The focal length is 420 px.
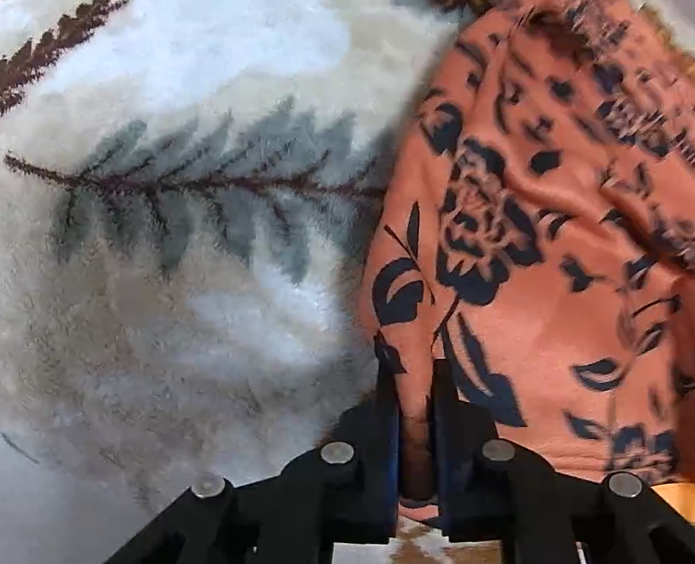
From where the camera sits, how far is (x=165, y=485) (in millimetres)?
126

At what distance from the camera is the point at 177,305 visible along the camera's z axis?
0.417 ft

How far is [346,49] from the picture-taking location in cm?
16.8

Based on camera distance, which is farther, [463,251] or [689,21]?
[689,21]

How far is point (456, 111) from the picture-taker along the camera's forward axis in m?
0.15

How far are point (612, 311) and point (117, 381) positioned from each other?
0.20 m

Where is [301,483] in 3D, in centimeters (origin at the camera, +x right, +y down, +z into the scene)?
(-1.0, 3.9, 7.3)

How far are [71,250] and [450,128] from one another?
150 millimetres

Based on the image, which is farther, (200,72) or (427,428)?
(200,72)

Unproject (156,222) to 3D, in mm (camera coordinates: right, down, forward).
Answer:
(-67, -19, 131)

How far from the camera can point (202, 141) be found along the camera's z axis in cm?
14.1

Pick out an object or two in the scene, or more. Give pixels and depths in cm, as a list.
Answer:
- cream leaf-print blanket [141, 86]: 14.1 cm
- orange floral garment [578, 234]: 17.1 cm

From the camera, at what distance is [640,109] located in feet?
0.71

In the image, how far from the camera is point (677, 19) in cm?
38.3

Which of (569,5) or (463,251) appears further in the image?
(569,5)

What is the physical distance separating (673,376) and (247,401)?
0.21 m

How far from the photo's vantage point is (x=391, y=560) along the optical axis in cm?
14.3

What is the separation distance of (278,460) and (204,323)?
2.00 inches
